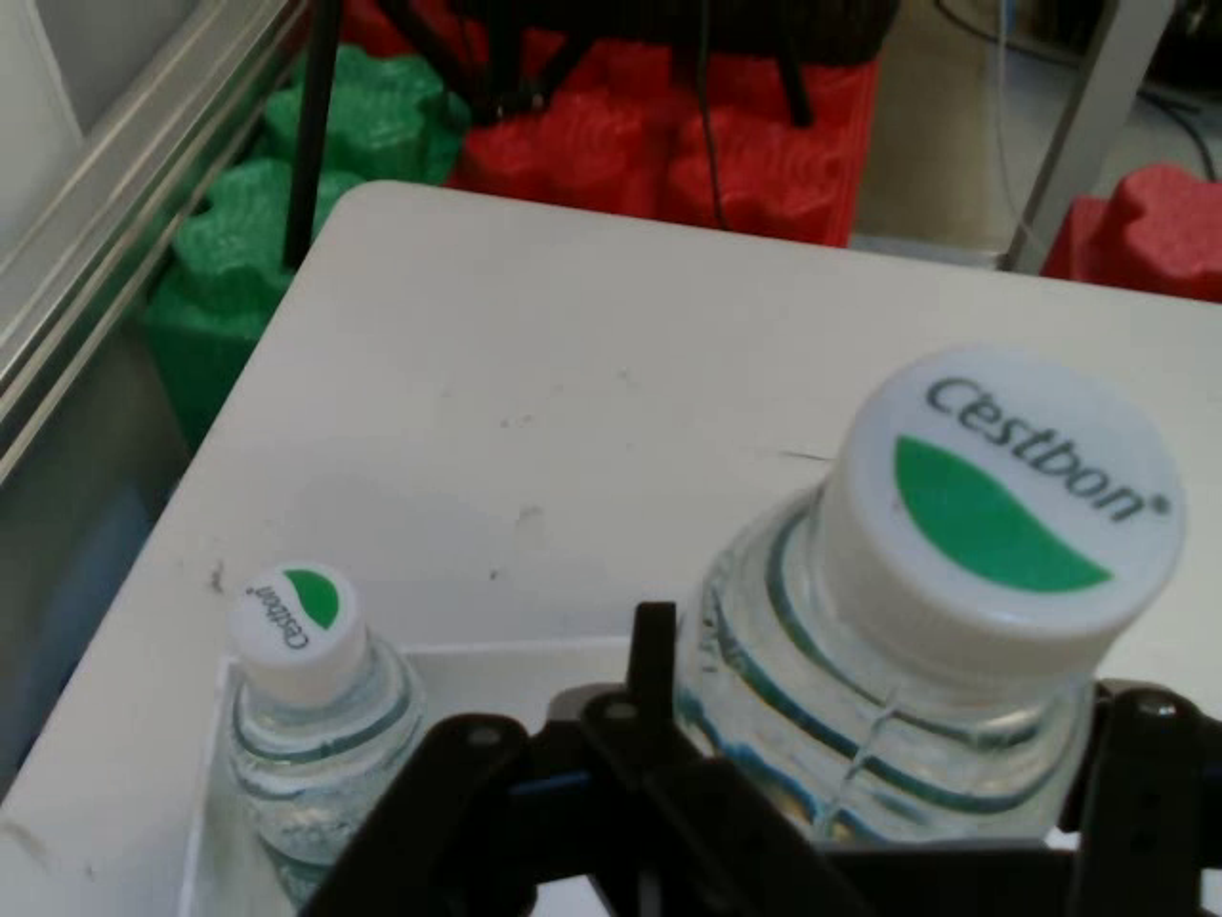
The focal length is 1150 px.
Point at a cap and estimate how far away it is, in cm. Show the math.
Position in the image: (298, 631)
Endpoints: (277, 566), (323, 704)
Size in the image = sqrt((323 - 277)**2 + (704 - 566)**2) = 145 px
Physical size ~ 3.7 cm
Depth = focal length * physical size / size in the image = 1150 * 3.7 / 145 = 29.3 cm
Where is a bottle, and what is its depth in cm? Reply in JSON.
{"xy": [957, 597], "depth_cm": 11.1}
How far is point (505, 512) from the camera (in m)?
0.552
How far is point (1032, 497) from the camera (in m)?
0.116
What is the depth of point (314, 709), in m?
0.298
